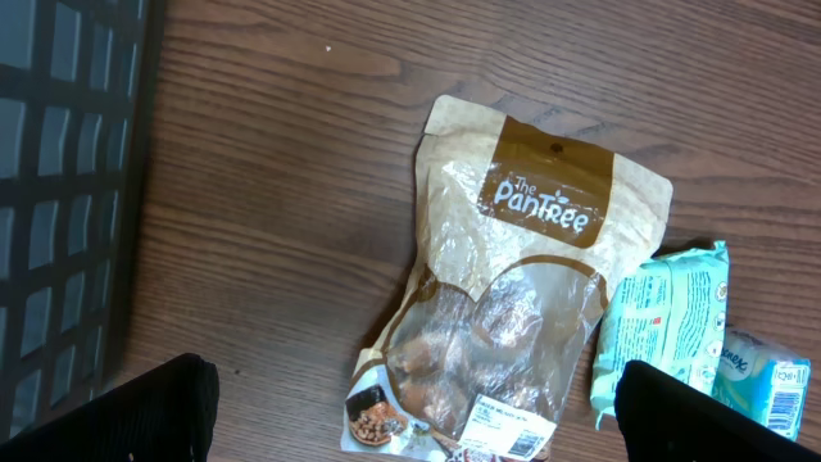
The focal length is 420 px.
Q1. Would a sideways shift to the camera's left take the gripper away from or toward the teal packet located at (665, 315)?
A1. Away from.

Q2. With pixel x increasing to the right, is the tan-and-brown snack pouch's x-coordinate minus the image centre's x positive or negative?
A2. Positive.

